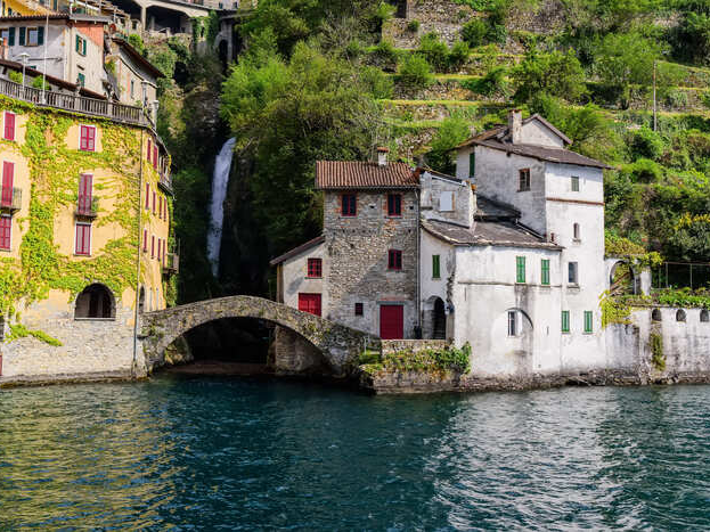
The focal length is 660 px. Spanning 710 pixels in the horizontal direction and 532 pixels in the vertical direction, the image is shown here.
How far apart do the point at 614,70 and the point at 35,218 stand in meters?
54.5

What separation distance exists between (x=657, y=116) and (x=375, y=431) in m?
49.6

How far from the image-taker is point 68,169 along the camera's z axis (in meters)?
34.0

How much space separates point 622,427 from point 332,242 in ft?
59.0

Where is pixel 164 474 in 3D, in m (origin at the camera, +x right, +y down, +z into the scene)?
(-5.44, 5.96, 18.64)

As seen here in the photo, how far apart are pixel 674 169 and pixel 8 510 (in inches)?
2153

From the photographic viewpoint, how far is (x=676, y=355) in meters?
39.6

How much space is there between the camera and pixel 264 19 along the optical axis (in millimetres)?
65822

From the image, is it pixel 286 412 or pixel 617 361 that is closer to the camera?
pixel 286 412

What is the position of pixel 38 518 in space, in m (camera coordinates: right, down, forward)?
(-7.24, 5.78, 14.76)

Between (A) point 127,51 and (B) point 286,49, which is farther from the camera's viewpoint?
(B) point 286,49

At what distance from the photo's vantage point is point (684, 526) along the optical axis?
1646cm

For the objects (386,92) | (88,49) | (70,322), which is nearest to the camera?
(70,322)

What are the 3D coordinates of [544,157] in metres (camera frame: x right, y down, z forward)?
(10.53, -6.04, 37.44)

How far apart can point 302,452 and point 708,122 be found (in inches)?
2215

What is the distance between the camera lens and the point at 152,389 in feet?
105

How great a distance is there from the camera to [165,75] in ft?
220

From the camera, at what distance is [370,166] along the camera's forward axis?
39.7 metres

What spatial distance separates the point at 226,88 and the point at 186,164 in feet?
25.1

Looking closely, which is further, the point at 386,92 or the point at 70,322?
the point at 386,92

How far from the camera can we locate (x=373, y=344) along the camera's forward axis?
33774mm

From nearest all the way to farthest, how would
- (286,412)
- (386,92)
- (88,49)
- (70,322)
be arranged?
1. (286,412)
2. (70,322)
3. (88,49)
4. (386,92)

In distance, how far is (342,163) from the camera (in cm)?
3964
